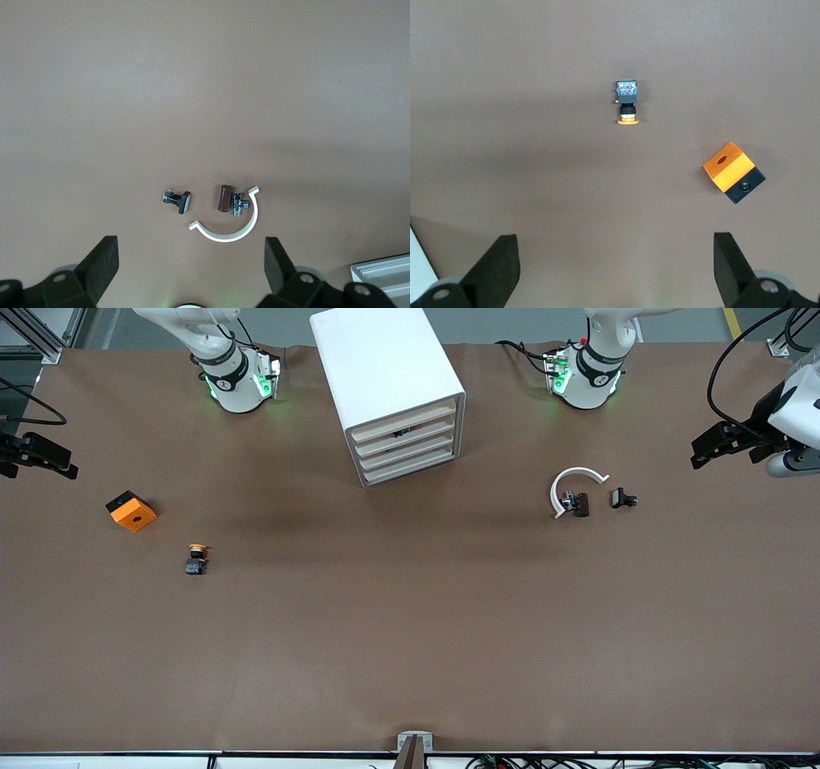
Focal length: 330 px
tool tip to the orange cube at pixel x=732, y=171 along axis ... 39cm.
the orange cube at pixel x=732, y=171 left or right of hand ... Right.
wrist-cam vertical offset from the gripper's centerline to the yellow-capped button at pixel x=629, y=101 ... Up 4cm.
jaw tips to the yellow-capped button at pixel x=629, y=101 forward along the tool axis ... 43cm.
